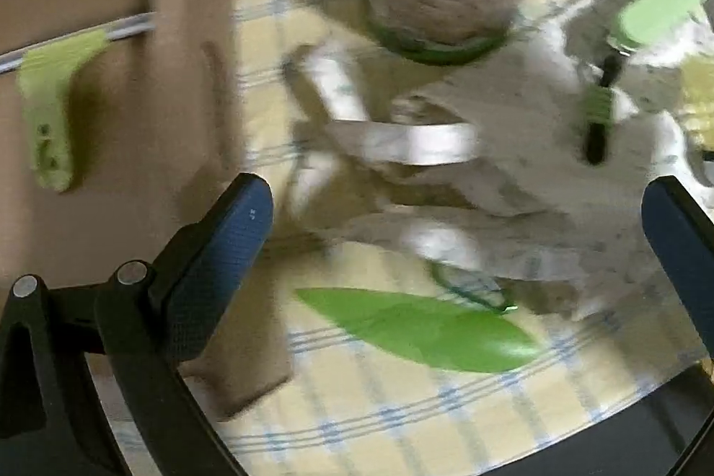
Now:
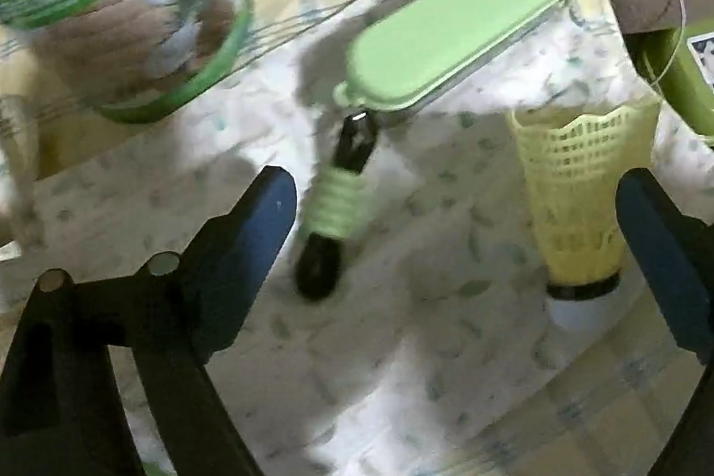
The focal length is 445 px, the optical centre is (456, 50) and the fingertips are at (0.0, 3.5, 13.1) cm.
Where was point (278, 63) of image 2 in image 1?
[552, 29]
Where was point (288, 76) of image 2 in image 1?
[558, 37]
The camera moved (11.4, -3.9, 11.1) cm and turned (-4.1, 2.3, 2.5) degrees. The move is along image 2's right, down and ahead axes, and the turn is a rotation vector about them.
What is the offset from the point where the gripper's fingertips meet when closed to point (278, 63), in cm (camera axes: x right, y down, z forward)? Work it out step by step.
Match in image 1: (552, 29)
Lens distortion: small
With the camera's turn undone = (552, 29) rotated by (4.1, -2.3, -2.5) degrees = (532, -7)
Disparity in x = 532 - 278 = 254 px
Pixels from centre = 532 - 456 = 76 px
Depth = (focal length × move right - pixels from centre × move ahead) / disparity = (445 × 11.4 - 76 × 11.1) / 254 = (5073 - 843.6) / 254 = 4229.4 / 254 = 16.7 cm
Right of the camera ≈ -7.1 cm
Down from the camera ≈ 0.5 cm
From the fingertips = (right, down, depth) - fingertips = (-7.1, 0.5, 16.7) - (0.0, 3.5, 13.1) = (-7.1, -3.0, 3.6) cm
Is that point where the fingertips would close? no
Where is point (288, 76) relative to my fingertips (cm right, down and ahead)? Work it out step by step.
Match in image 1: (558, 37)
Lens distortion: small
With the camera's turn undone = (558, 37) rotated by (4.1, -2.3, -2.5) degrees = (538, 1)
Disparity in x = 538 - 288 = 250 px
Pixels from centre = 538 - 456 = 82 px
Depth = (focal length × move right - pixels from centre × move ahead) / disparity = (445 × 11.4 - 82 × 11.1) / 250 = (5073 - 910.2) / 250 = 4162.8 / 250 = 16.7 cm
Right of the camera ≈ -6.6 cm
Down from the camera ≈ 1.1 cm
From the fingertips = (right, down, depth) - fingertips = (-6.6, 1.1, 16.7) - (0.0, 3.5, 13.1) = (-6.6, -2.4, 3.6) cm
Is that point where the fingertips would close? no
